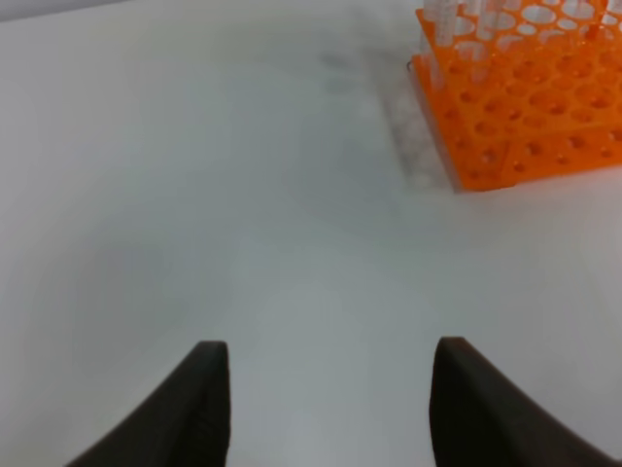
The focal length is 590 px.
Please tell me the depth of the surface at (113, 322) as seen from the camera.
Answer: Depth: 38.3 cm.
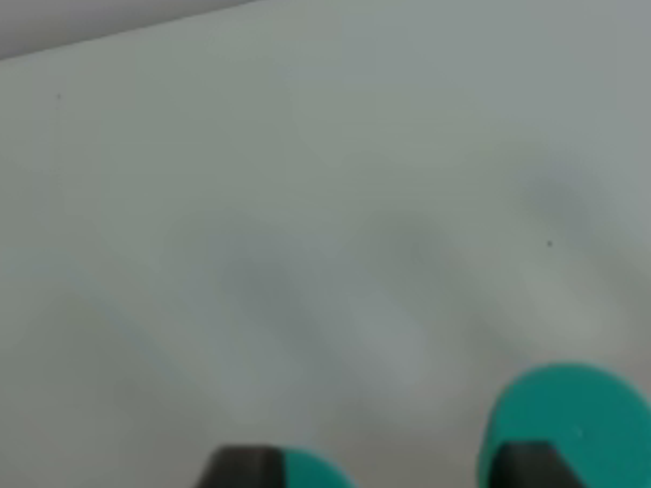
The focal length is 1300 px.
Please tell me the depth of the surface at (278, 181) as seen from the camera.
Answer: Depth: 31.7 cm.
